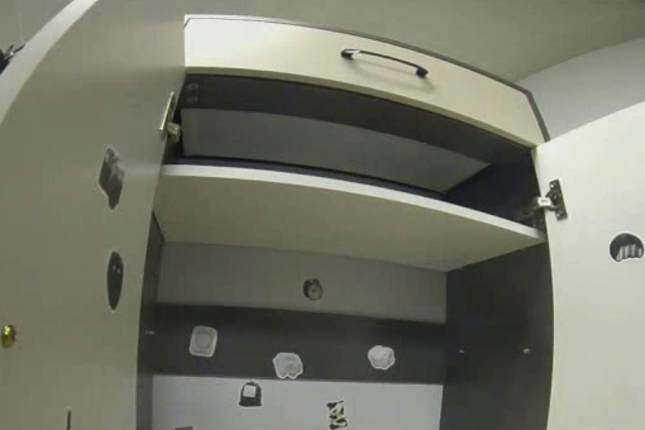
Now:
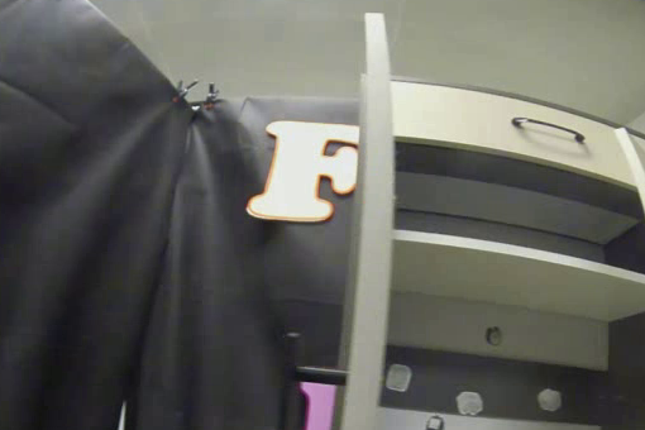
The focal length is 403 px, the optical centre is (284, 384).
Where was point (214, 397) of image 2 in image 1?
hidden
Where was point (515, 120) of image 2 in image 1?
[345, 52]
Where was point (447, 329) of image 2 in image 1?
[257, 283]
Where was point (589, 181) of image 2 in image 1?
[429, 114]
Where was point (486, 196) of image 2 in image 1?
[303, 135]
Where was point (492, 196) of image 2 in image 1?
[310, 135]
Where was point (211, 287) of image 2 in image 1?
out of view
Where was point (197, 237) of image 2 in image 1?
out of view
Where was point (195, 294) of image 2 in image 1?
out of view
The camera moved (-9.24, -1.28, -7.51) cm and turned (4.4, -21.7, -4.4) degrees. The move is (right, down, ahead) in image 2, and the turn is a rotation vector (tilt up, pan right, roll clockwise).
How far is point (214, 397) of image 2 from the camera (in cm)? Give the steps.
Same point in image 1: hidden, so can't triangulate
Depth: about 80.4 cm
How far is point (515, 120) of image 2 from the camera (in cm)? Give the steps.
Same point in image 1: (345, 52)
Lens distortion: too large to triangulate
Depth: about 37.8 cm
